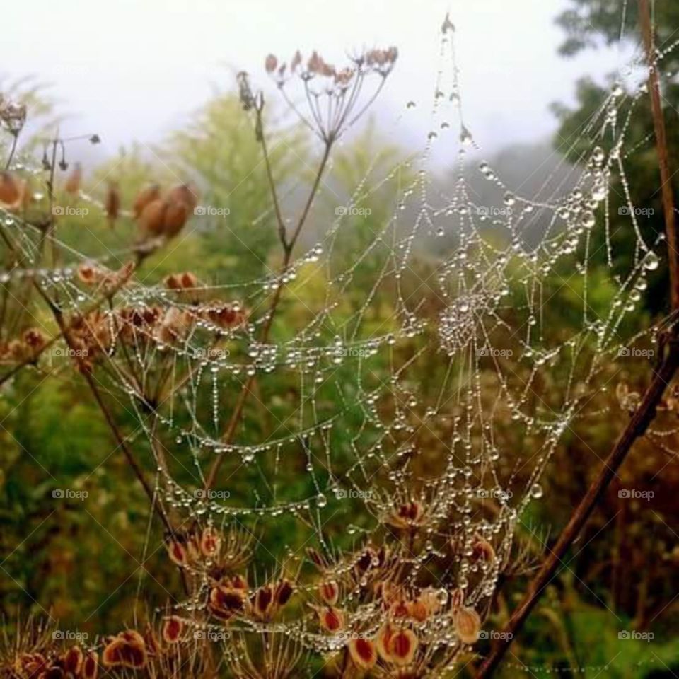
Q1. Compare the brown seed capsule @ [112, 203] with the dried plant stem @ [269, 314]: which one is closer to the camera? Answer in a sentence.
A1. The brown seed capsule is the nearer one.

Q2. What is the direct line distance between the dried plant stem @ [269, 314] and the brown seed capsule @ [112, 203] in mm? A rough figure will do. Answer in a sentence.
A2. They're about 79 mm apart.

